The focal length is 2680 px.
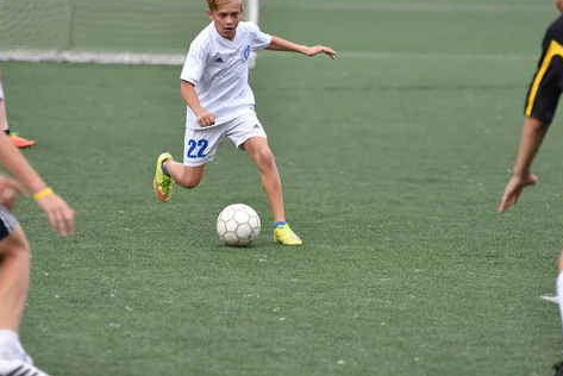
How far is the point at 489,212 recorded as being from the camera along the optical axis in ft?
58.6

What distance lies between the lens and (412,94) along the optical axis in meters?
32.6

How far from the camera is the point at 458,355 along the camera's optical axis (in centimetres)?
1080

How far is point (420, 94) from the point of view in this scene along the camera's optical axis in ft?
107

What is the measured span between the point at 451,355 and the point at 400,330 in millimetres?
854

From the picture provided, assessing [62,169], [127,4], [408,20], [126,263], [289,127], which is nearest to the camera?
[126,263]

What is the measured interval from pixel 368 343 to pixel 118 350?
3.59 feet

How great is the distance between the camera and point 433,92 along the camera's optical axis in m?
33.2

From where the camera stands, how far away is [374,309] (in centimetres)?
1237

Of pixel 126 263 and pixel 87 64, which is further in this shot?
pixel 87 64

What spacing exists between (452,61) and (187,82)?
1047 inches

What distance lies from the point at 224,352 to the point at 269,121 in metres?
16.4

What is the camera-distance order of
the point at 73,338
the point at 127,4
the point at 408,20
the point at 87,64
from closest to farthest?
1. the point at 73,338
2. the point at 87,64
3. the point at 127,4
4. the point at 408,20

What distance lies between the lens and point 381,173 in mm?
21003

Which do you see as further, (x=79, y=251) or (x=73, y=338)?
(x=79, y=251)

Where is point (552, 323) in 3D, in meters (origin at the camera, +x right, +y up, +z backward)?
(1.22, -0.61, -12.08)

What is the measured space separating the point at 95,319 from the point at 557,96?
2836 millimetres

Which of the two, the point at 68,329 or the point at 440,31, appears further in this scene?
the point at 440,31

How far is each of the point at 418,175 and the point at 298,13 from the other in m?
36.6

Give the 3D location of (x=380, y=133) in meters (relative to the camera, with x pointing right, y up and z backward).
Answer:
(0.94, 0.52, -25.61)

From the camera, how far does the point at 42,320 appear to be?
1166 centimetres

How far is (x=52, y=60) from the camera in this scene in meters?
36.5

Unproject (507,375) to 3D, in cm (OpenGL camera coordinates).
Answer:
(86, -72, -1025)
